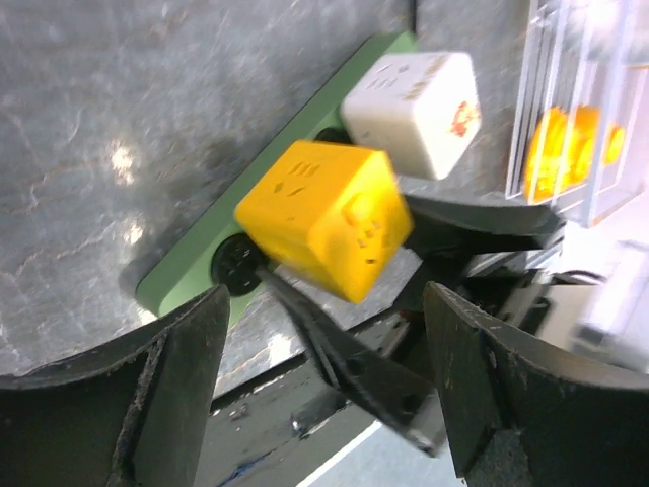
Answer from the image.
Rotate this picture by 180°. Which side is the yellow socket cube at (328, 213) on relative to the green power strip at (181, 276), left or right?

left

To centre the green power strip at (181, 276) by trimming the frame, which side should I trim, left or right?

right

